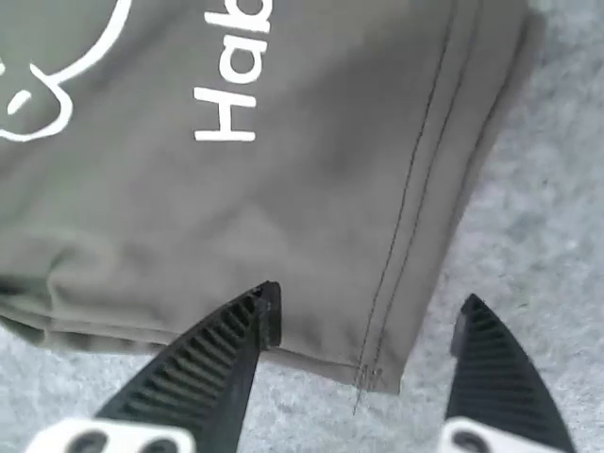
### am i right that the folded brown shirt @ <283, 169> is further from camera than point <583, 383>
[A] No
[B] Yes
[A]

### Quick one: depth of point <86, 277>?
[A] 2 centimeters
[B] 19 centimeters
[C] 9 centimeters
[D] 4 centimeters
[B]

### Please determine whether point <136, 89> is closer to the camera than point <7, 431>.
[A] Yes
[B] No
[A]

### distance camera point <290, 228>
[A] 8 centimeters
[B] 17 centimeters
[B]

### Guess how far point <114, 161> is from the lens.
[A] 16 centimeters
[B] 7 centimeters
[A]

